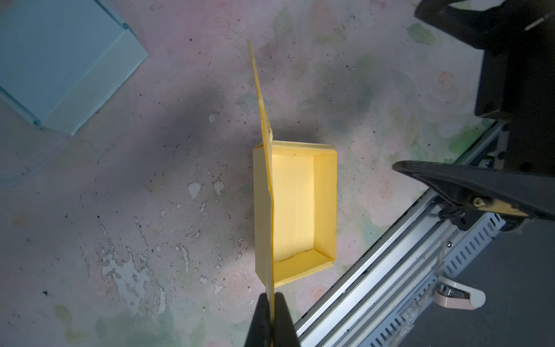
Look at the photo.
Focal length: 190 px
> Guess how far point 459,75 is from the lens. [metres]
0.32
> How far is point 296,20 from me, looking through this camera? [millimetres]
294
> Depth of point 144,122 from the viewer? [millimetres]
277
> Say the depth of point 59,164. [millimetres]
268
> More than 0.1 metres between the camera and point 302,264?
yes
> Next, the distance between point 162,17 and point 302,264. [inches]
15
